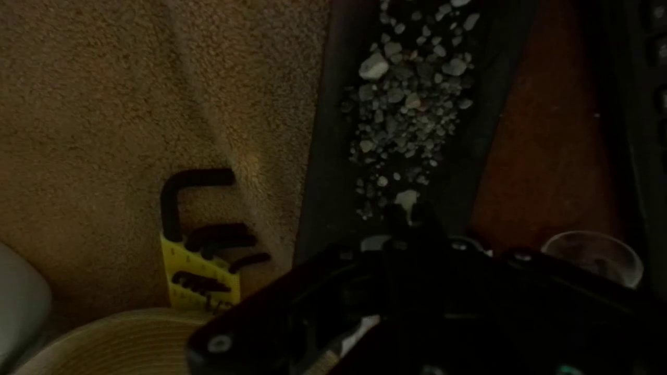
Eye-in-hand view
**Question:** Compare the surface at [188, 252] with the surface at [562, 25]: which one is closer to the camera?
[a] the surface at [562, 25]
[b] the surface at [188, 252]
**Answer:** a

**Question:** Compare the surface at [42, 155] with the surface at [485, 104]: which one is closer to the camera?
[a] the surface at [42, 155]
[b] the surface at [485, 104]
**Answer:** b

**Question:** Length of the straight line joining the surface at [59, 41] and the surface at [562, 25]?
[a] 0.282 m
[b] 0.406 m
**Answer:** a

